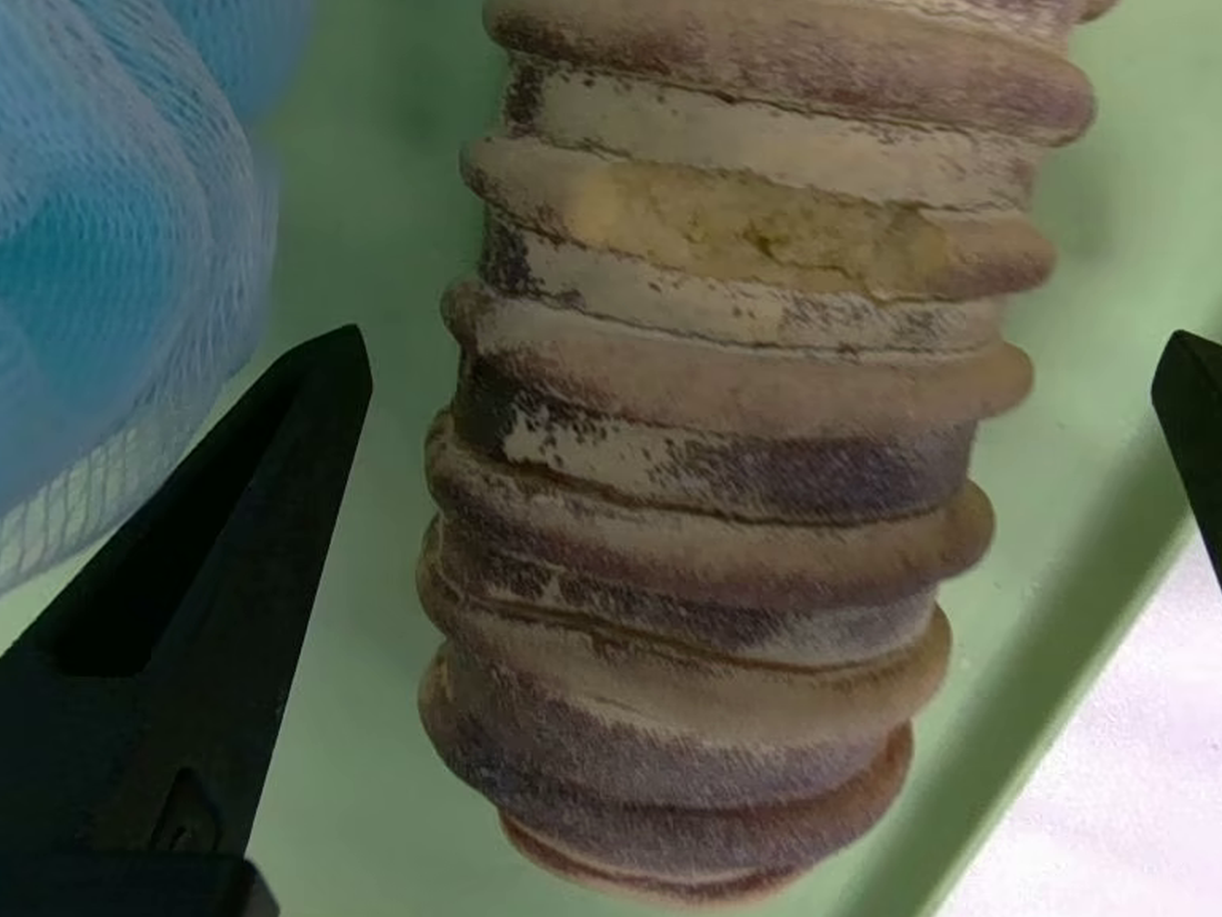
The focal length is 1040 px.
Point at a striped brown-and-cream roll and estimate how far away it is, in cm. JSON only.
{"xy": [797, 91], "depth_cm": 9.3}
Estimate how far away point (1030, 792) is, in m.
0.176
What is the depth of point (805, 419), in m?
0.104
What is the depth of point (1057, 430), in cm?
15.4
